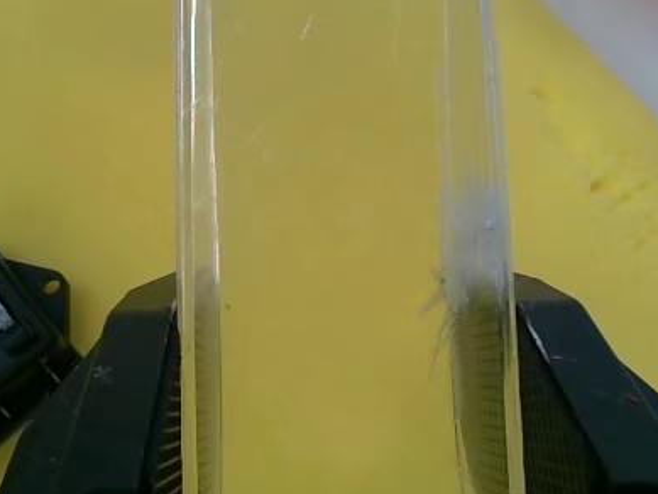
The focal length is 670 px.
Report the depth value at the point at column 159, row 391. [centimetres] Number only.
6.7
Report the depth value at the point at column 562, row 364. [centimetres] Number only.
7.2
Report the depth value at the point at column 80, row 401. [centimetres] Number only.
6.5
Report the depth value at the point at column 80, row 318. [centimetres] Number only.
19.1
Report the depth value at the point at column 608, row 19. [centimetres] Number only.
29.1
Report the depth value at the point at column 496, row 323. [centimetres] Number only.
8.6
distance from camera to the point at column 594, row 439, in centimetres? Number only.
6.5
